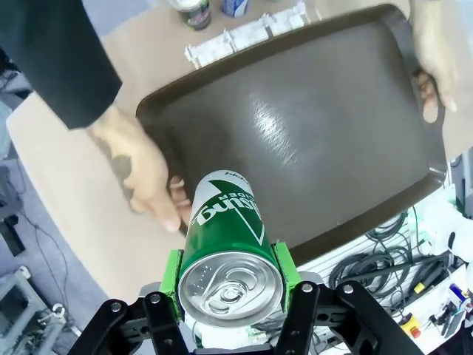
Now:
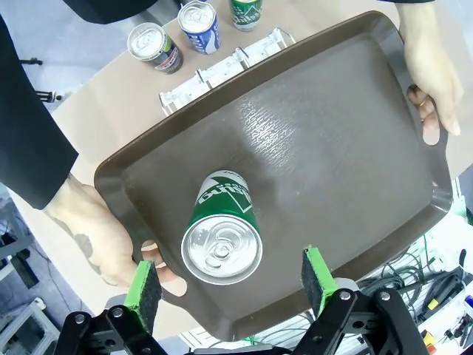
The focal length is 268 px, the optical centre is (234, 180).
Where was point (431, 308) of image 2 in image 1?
[417, 291]
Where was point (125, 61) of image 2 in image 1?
[153, 15]
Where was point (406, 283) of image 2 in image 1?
[396, 263]
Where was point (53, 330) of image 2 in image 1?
[37, 301]
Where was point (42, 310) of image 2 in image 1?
[27, 280]
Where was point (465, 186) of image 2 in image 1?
[456, 176]
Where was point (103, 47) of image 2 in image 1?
[112, 14]
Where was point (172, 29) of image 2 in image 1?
out of view
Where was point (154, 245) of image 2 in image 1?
[181, 183]
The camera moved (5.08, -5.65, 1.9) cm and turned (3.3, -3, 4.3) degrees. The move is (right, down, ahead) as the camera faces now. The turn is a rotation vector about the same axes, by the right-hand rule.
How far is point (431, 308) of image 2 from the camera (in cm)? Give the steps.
Same point in image 1: (417, 291)
Lens distortion: too large to triangulate
Estimated depth ~ 72.8 cm
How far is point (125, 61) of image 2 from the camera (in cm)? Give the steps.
Same point in image 1: (153, 15)
Lens distortion: too large to triangulate
Estimated depth ~ 44.5 cm
